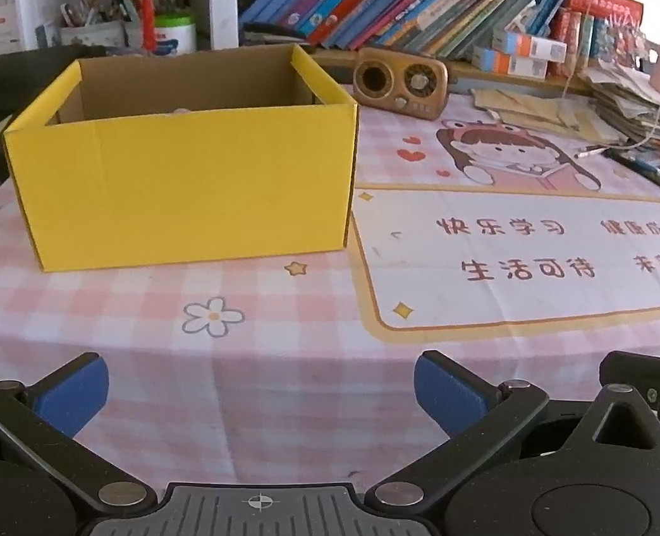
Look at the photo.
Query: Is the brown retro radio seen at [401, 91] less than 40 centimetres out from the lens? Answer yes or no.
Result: No.
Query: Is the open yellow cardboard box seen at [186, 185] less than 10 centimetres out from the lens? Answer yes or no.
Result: No.
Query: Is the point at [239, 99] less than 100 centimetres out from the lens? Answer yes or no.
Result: Yes.
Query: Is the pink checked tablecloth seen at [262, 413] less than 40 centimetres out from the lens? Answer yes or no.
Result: Yes.
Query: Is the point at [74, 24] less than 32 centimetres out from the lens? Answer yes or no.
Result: No.
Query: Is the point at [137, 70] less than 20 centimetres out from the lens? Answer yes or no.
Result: No.
